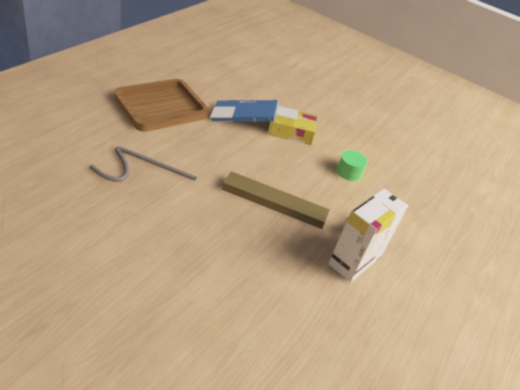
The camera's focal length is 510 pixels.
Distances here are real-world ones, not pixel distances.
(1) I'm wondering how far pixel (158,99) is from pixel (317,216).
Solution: 12 inches
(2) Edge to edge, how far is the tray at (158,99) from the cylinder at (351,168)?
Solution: 8 inches
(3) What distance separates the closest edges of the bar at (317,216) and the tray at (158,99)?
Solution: 5 inches
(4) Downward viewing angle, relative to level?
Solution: 41 deg
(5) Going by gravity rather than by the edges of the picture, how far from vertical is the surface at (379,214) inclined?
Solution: 90 deg
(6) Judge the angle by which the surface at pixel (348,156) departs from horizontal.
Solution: 0 deg
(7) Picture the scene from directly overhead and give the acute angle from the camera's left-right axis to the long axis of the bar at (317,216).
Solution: 20 deg
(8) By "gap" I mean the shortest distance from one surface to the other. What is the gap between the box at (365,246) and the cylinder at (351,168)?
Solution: 4 inches
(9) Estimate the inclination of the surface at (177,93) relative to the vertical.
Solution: 89 deg
